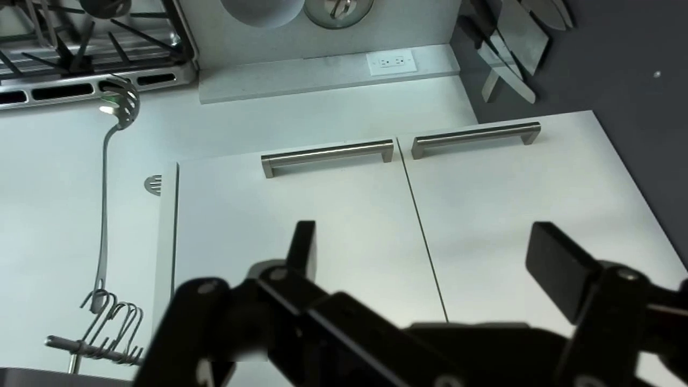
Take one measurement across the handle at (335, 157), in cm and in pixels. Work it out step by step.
Real size ~ 17.7 cm
Edges: (263, 167), (393, 150)
Apparent size = sqrt((393 - 263)**2 + (167 - 150)**2) = 131 px
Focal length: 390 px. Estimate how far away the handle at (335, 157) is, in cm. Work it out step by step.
Distance from the camera = focal length * real size / apparent size = 390 * 17.7 / 131 = 52.7 cm
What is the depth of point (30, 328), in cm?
73.8
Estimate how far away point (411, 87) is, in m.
1.041
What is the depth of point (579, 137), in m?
0.555
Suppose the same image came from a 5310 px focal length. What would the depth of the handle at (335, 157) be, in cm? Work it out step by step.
Distance from the camera = focal length * real size / apparent size = 5310 * 17.7 / 131 = 717.5 cm
